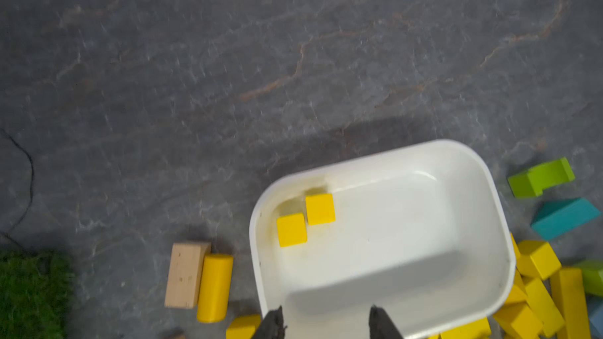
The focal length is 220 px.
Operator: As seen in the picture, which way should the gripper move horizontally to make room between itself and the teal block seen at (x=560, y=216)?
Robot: Left.
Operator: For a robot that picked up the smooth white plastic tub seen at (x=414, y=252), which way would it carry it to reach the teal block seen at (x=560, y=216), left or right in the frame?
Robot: Right.
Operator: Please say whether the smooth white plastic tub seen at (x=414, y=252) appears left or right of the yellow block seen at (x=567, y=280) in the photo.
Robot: Left.
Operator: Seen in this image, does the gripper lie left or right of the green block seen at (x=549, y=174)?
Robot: Left.
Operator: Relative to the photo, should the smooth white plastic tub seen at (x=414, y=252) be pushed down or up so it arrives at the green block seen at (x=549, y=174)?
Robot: Up.
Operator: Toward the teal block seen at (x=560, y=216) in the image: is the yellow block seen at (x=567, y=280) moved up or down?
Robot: Up.
